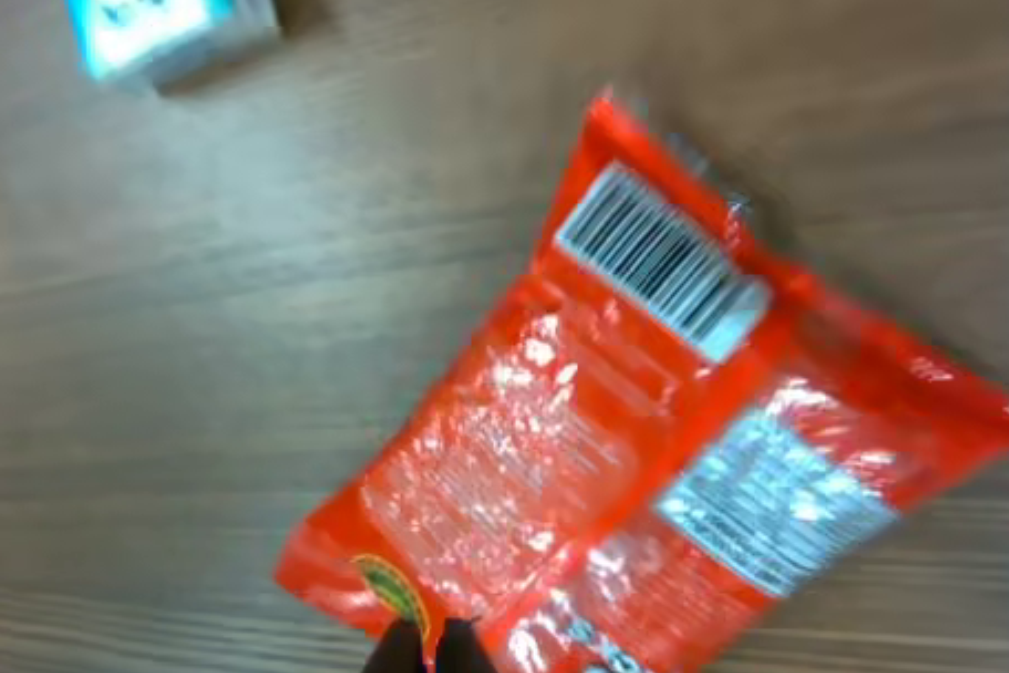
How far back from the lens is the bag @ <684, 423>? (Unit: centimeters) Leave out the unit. 15.4
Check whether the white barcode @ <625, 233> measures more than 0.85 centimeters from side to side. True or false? True
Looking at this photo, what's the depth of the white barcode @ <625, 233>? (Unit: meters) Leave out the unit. 0.153
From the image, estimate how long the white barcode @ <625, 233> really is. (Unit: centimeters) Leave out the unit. 4.4
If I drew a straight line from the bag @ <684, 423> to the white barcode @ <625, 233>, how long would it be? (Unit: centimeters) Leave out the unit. 4.3
